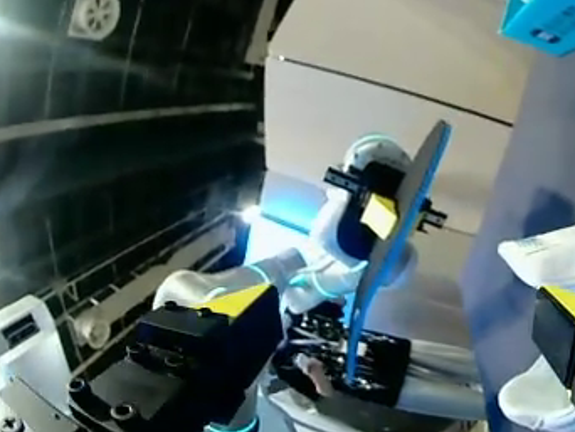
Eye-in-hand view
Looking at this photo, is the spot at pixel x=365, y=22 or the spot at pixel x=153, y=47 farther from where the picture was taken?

spot at pixel x=153, y=47

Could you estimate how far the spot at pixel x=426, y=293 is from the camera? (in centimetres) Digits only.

205

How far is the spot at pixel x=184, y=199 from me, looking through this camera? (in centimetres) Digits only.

617

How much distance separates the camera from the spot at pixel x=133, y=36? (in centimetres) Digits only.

398

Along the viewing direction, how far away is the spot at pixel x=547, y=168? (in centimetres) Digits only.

49

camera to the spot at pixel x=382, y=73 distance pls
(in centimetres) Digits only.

155

